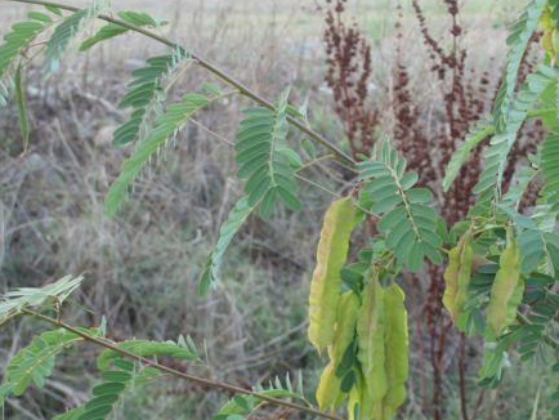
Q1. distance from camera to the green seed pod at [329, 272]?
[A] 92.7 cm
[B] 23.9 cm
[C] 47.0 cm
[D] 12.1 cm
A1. [A] 92.7 cm

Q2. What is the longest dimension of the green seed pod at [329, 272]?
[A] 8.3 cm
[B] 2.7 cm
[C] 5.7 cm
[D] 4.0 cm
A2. [A] 8.3 cm

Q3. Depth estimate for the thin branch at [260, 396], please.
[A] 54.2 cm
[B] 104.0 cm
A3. [B] 104.0 cm

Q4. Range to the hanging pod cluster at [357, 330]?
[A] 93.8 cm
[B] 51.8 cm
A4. [A] 93.8 cm

